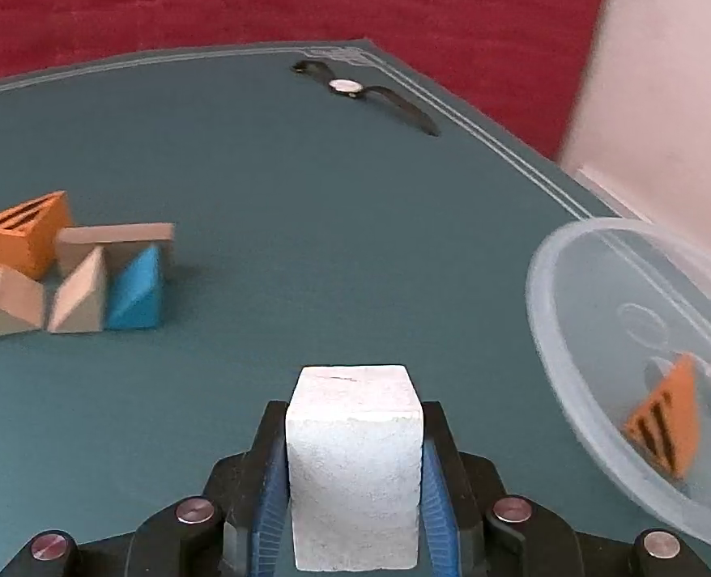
- Tell me the depth offset from the surface at x=298, y=548 to the surface at x=485, y=417. (in cm) Spell it out.
- Nine centimetres
- Figure out whether the surface at x=444, y=324 or the surface at x=273, y=195 is nearer the camera.
- The surface at x=444, y=324
- Compared with the surface at x=616, y=572, is the surface at x=2, y=426 closer to the camera? Answer yes or no.
- No
